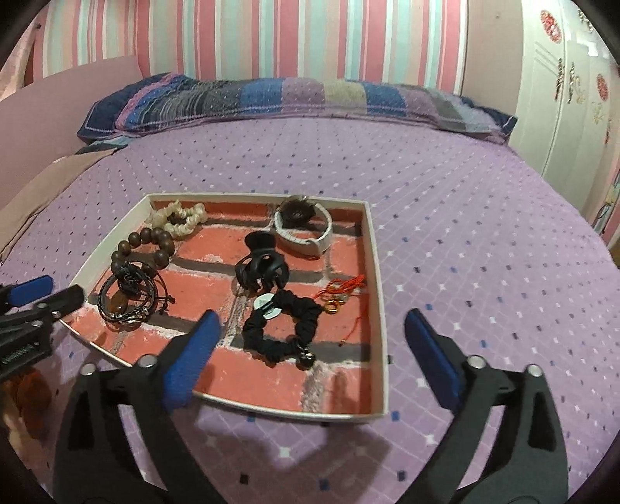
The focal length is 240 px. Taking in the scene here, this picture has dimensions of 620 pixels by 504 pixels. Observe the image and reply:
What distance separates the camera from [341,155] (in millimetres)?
493

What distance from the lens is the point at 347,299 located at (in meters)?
0.222

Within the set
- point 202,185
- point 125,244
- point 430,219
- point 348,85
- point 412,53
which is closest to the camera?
point 125,244

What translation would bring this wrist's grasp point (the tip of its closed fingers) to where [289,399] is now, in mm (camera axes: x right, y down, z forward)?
(-16, 76, 22)

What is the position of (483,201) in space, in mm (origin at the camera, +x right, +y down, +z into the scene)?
(351, -91, 383)

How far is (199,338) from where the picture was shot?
0.085 metres

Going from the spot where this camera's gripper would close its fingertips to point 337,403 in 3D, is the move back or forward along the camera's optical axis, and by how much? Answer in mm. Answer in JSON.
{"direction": "forward", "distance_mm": 20}

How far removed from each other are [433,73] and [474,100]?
0.330 m

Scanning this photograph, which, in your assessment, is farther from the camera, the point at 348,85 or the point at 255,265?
the point at 348,85

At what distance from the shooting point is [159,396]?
5.0 centimetres

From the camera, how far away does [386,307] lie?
21.7 centimetres

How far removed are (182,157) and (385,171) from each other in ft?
1.609

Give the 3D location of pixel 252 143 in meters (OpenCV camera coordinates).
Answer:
(-0.146, -0.266, 0.567)

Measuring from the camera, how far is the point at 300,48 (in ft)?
3.594

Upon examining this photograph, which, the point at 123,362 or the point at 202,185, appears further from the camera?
the point at 202,185

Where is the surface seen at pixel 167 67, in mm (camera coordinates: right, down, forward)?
(-988, -1253, 1093)

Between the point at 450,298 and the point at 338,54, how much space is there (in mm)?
1528

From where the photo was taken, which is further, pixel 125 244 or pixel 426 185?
pixel 426 185

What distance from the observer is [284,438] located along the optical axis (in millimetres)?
127

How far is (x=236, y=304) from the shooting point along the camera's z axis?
8.45 inches

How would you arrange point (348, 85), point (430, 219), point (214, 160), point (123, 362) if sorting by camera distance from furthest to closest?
point (348, 85)
point (214, 160)
point (430, 219)
point (123, 362)

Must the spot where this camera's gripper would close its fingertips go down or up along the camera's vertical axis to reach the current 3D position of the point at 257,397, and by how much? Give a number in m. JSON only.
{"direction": "down", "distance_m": 0.076}

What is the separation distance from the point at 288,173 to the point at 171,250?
0.244 meters

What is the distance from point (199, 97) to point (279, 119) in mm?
405

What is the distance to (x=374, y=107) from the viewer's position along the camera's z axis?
0.799 metres

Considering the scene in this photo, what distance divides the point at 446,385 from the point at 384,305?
162 millimetres

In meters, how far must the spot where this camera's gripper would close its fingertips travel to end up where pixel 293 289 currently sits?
0.103
